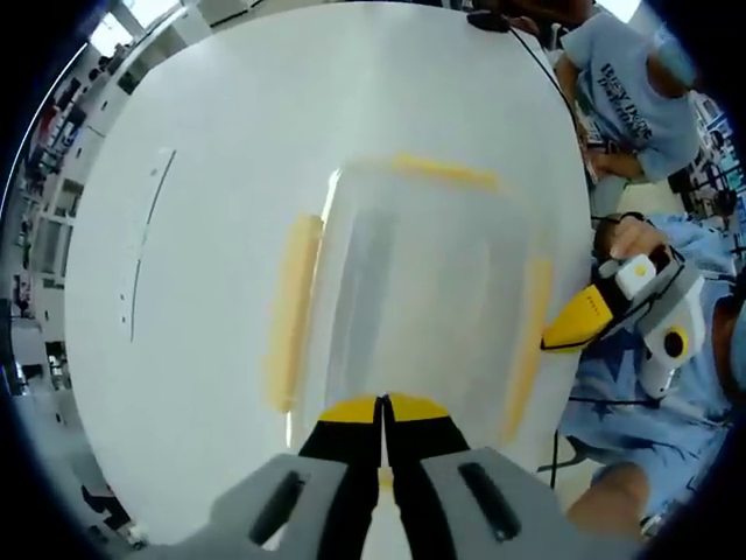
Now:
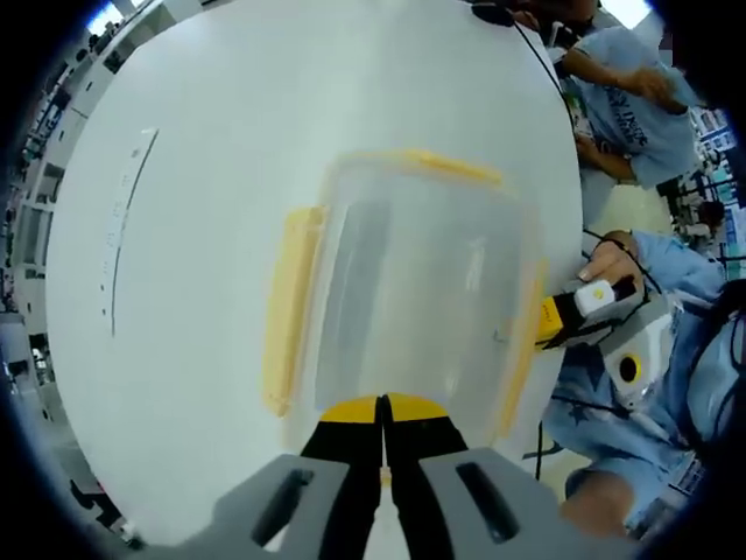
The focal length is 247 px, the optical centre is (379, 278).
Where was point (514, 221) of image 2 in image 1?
[517, 222]
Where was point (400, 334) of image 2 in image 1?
[407, 337]
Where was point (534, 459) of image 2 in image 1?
[549, 471]
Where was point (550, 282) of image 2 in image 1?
[558, 283]
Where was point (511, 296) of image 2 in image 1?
[518, 298]
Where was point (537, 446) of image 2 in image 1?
[552, 458]
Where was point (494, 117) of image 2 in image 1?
[493, 123]
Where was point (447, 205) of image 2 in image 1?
[449, 211]
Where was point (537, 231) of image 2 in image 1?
[542, 232]
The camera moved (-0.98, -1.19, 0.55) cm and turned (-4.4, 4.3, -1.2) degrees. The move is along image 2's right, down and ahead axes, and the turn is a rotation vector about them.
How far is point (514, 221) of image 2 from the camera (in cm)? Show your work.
Match in image 1: (517, 222)
Lens distortion: too large to triangulate
Estimated depth ≈ 20.1 cm
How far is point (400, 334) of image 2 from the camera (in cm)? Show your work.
Match in image 1: (407, 337)
Lens distortion: small
With the camera's turn undone = (407, 337) rotated by (4.4, -4.3, 1.2) degrees = (387, 317)
Parallax in y = 317 - 334 = -17 px
Pixels from centre = 317 - 278 = 39 px
Depth = (focal length · move down - pixels from centre · move ahead) / parallax = (247 · (-1.19) - 39 · 0.55) / (-17) = (-293.93 - 21.45) / (-17) = -315.38 / (-17) = 18.6 cm
